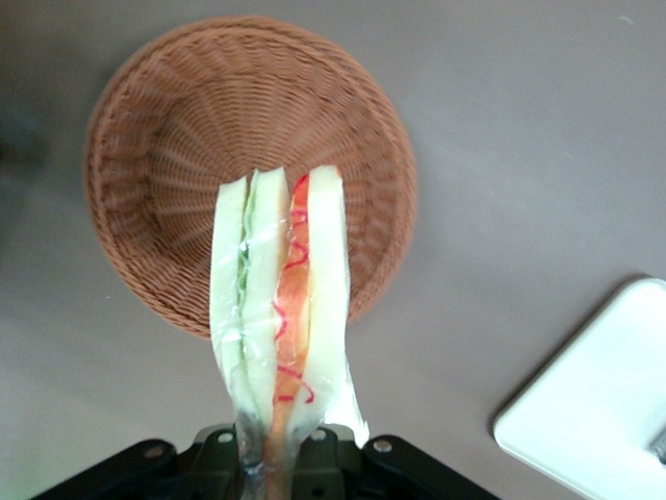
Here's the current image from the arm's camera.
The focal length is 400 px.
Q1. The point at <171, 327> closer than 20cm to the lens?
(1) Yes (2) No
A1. 2

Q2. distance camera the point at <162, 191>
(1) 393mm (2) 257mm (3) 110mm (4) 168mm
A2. 1

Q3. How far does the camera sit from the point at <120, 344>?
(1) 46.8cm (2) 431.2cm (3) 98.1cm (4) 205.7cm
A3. 1

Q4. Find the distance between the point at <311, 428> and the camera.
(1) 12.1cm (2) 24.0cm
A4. 1

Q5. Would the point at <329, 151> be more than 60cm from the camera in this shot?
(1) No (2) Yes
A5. 1

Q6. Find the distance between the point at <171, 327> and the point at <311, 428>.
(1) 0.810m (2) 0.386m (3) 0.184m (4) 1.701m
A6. 2

